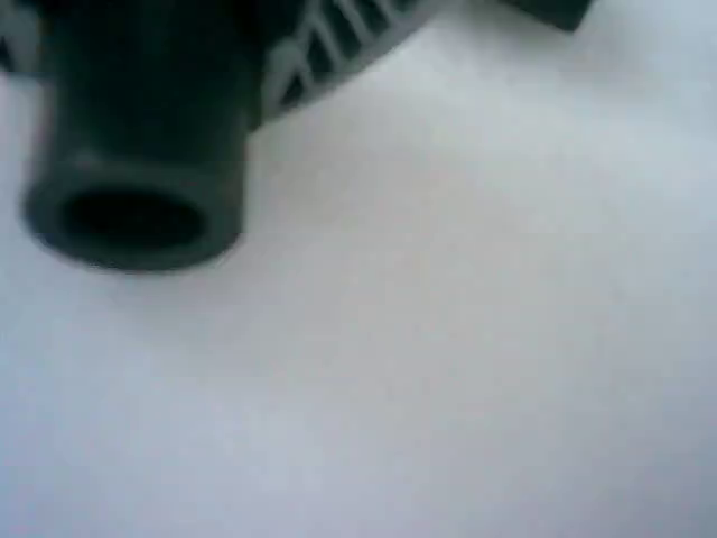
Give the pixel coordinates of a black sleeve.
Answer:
[136,179]

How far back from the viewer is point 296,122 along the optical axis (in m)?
0.117
